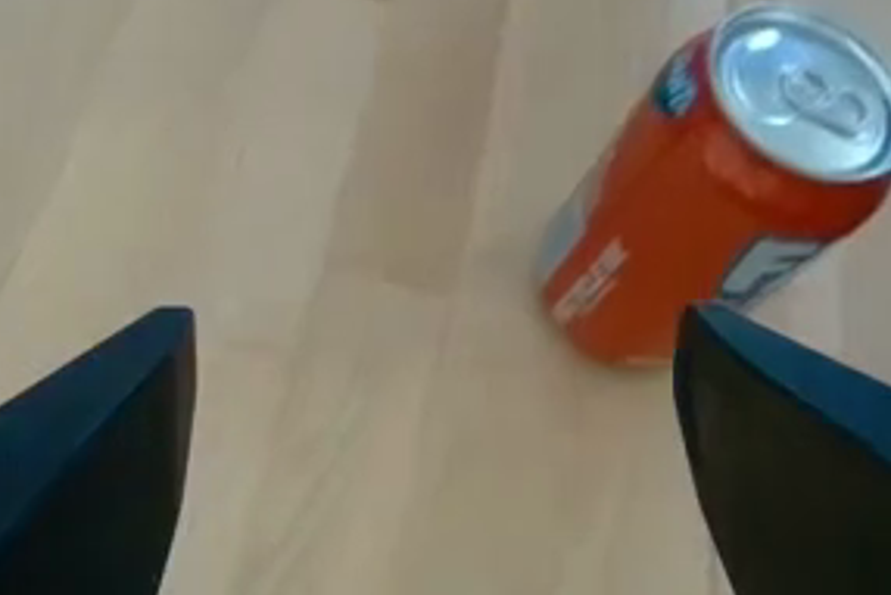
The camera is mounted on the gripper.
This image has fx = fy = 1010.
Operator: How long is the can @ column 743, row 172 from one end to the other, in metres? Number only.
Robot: 0.12
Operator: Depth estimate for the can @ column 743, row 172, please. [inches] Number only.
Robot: 10
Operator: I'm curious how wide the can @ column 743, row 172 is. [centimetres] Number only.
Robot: 6
